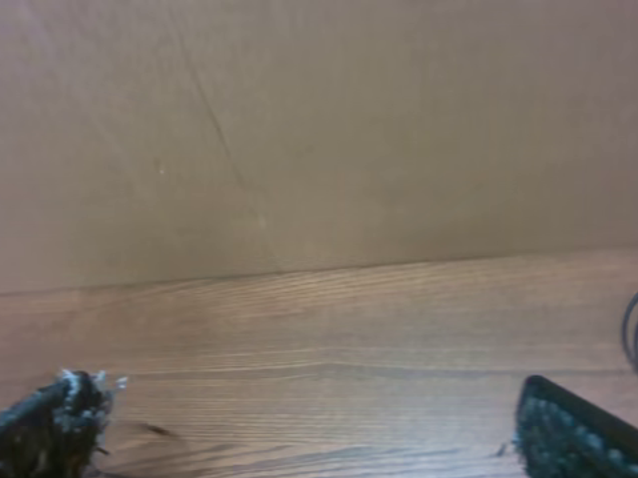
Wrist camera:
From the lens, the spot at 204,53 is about 42.6 cm away.
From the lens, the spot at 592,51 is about 39.0 cm away.
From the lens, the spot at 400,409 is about 50.6 cm away.
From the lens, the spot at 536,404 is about 8.6 cm away.
